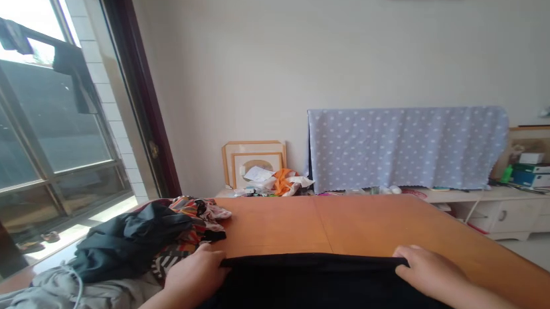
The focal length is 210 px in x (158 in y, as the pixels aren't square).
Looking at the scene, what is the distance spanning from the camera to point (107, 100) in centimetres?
136.4

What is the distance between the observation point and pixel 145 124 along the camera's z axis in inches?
52.85

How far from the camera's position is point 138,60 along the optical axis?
4.207ft

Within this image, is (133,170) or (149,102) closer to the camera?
(149,102)

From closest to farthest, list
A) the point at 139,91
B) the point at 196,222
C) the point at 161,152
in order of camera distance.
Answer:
1. the point at 196,222
2. the point at 139,91
3. the point at 161,152

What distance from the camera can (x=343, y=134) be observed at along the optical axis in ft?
4.475

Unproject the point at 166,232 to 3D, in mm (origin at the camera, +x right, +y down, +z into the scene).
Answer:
(-246, 239, 476)

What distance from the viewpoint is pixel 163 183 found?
4.891 feet

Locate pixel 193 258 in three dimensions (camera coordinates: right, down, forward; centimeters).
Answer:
(-14.2, 24.5, 35.7)

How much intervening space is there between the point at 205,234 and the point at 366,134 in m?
1.219

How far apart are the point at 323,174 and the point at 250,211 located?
788 mm

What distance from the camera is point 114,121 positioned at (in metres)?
1.384

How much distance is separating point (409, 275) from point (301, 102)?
1.960 metres

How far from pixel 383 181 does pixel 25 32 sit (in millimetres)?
2869

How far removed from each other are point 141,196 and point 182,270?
1.510 metres

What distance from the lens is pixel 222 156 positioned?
1.720 m

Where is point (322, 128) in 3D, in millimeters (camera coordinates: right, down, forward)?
(300, -211, 1337)

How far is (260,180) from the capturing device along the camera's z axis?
5.002 ft

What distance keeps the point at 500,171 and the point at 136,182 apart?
115.60 inches

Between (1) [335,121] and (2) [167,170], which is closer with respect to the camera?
(1) [335,121]

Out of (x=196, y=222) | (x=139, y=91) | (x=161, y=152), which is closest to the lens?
(x=196, y=222)

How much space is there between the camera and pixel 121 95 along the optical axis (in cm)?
130.3
